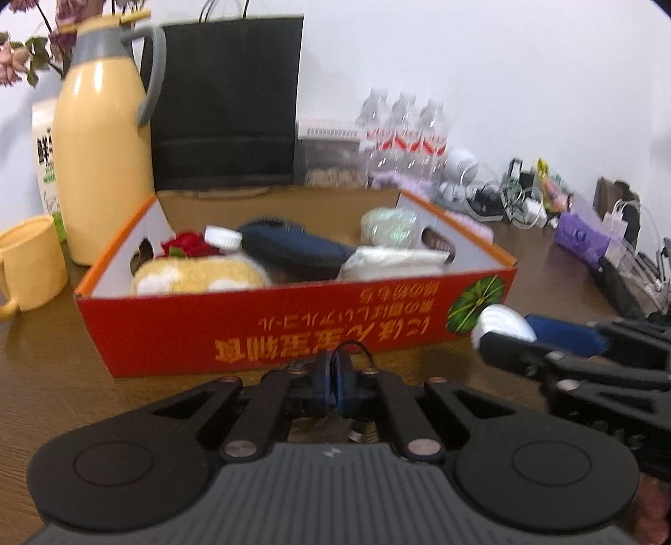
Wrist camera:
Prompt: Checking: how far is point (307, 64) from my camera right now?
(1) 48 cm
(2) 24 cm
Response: (1)

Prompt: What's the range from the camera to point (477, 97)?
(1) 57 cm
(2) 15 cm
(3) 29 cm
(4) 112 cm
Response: (1)

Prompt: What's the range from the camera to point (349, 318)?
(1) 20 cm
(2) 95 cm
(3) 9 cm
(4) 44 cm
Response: (1)

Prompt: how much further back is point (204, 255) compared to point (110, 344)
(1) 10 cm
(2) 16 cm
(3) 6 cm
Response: (3)

